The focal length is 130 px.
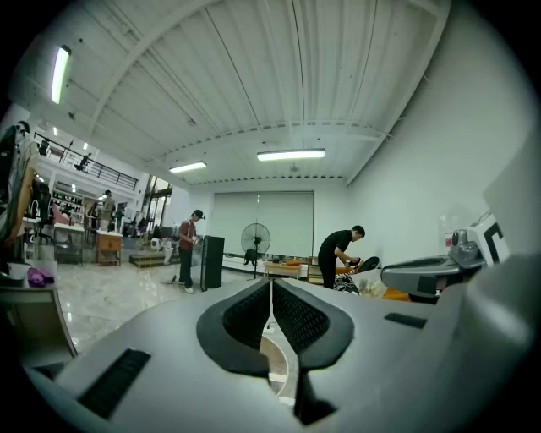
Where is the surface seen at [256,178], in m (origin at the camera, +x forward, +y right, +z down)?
(3.851, -0.454, -1.129)

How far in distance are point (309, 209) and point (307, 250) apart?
118.7cm

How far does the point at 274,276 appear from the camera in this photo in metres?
3.299

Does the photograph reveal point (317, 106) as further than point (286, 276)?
No

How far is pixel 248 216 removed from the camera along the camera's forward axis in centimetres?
395.7

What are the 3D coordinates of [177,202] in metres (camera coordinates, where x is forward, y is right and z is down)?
(4.373, -3.714, -0.504)

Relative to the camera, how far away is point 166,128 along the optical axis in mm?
1651

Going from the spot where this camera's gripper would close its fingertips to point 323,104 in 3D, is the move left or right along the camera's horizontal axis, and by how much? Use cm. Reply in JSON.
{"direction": "right", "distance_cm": 67.9}

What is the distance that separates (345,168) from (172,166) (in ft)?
15.023

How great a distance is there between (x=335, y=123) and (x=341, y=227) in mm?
2580

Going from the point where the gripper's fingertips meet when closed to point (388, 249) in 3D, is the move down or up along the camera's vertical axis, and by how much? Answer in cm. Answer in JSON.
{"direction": "down", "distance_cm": 52.6}

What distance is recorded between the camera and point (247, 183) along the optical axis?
3.917 m

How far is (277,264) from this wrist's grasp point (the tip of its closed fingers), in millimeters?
3175

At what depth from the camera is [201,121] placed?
1650 millimetres

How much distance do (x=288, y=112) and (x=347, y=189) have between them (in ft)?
9.008

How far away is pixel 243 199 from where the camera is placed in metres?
4.080

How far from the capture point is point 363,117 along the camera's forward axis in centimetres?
133.3

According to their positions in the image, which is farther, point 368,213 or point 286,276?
point 286,276

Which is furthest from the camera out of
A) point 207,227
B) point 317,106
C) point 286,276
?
point 207,227

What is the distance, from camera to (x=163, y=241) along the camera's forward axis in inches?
135.62

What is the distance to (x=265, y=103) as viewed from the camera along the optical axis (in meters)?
1.392

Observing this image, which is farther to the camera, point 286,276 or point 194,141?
point 286,276

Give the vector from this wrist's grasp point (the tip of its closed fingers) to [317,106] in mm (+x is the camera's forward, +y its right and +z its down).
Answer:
(1237, 609, -1516)

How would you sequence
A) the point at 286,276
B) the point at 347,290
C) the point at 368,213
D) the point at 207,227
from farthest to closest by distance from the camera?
1. the point at 207,227
2. the point at 286,276
3. the point at 368,213
4. the point at 347,290

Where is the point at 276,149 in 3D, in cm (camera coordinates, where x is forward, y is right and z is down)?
(237.5, 11.1, -131.6)

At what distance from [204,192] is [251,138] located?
121.48 inches

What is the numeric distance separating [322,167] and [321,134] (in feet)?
4.150
